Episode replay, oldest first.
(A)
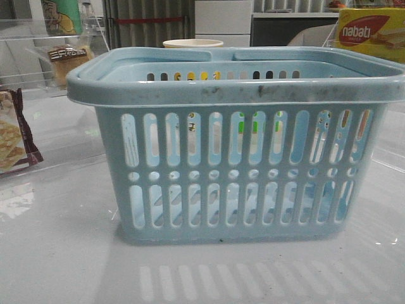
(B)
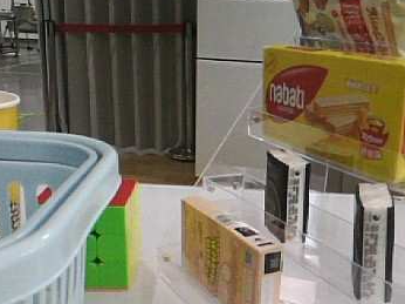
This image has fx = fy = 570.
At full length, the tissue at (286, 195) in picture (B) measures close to 0.079 meters.
